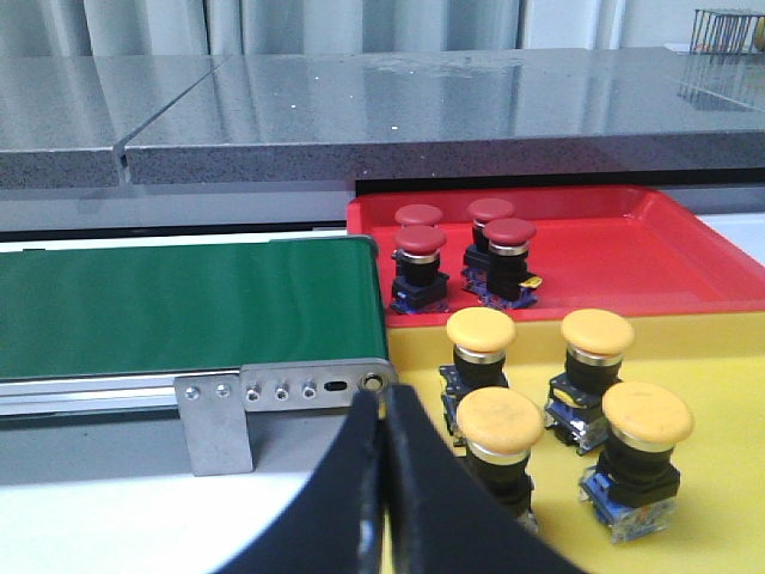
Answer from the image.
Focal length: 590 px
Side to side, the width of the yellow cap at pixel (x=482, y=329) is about 36 mm.
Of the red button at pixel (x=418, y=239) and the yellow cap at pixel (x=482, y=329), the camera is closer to the yellow cap.
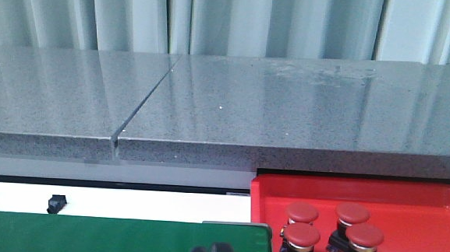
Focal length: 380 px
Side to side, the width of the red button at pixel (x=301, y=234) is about 37 mm.
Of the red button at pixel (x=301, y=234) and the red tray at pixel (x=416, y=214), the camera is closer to the red button.
